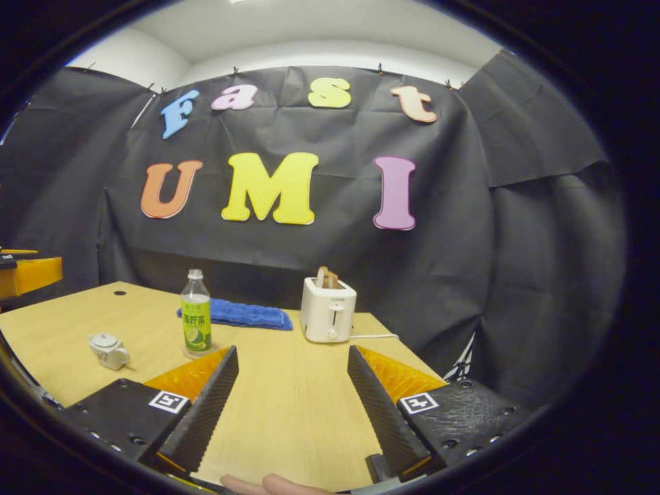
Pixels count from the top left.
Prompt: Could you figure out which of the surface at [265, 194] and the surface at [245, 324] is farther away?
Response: surface at [265, 194]

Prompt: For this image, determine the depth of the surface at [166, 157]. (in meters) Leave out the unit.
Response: 0.760

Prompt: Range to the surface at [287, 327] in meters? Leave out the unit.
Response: 0.612

